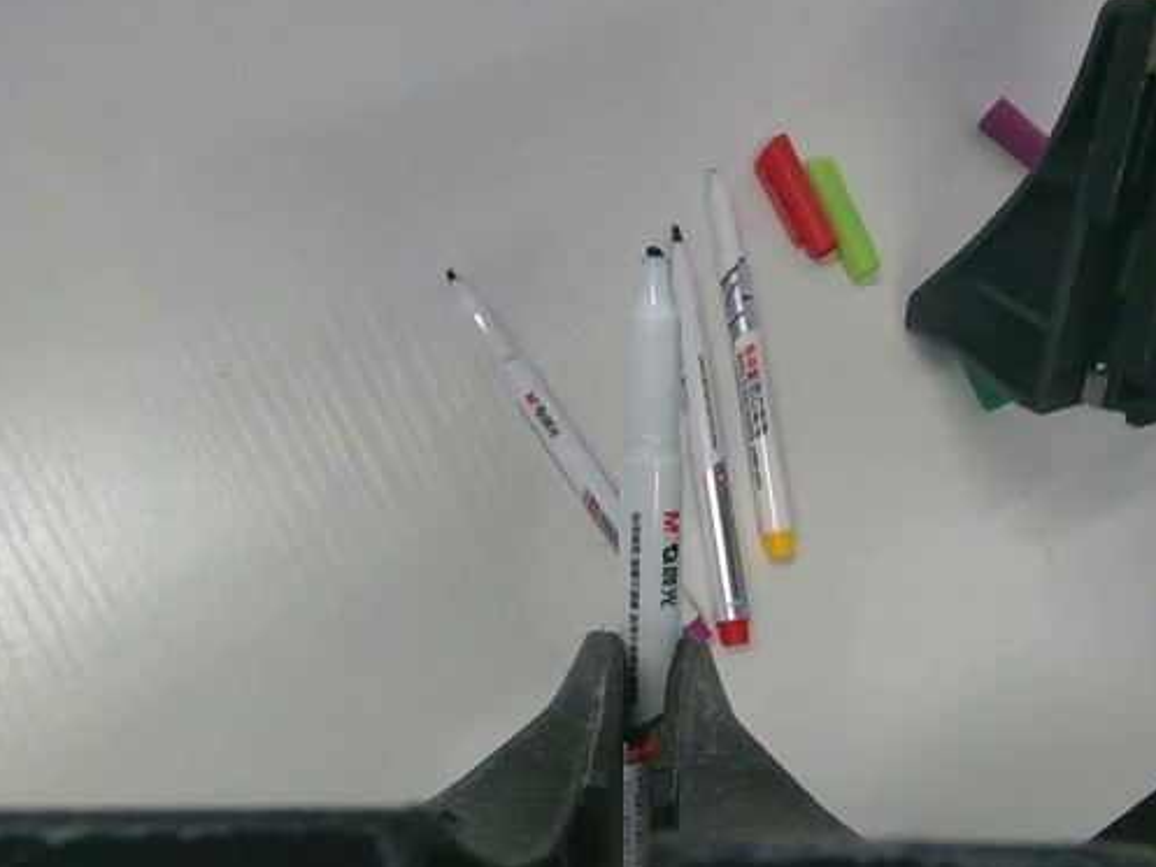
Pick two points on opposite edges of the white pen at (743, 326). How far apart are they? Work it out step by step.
Real size ≈ 13.1 cm
Edges: (717, 169), (782, 559)
Size in the image = √((782 − 717)² + (559 − 169)²) = 395 px
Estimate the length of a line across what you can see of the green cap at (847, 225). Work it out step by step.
Real size ≈ 4.3 cm
Edges: (821, 158), (867, 277)
Size in the image = √((867 − 821)² + (277 − 158)²) = 128 px
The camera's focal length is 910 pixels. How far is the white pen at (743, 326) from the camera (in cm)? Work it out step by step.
Depth = focal length × real size / size in the image = 910 × 13.1 / 395 = 30.2 cm
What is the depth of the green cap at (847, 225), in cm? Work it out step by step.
Depth = focal length × real size / size in the image = 910 × 4.3 / 128 = 30.6 cm
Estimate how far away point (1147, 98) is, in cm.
20.9
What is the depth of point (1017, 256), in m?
0.27
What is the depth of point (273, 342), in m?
0.25
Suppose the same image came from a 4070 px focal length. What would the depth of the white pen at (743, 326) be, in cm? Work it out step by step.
Depth = focal length × real size / size in the image = 4070 × 13.1 / 395 = 135.0 cm
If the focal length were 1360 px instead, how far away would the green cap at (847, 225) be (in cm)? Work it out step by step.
Depth = focal length × real size / size in the image = 1360 × 4.3 / 128 = 45.7 cm
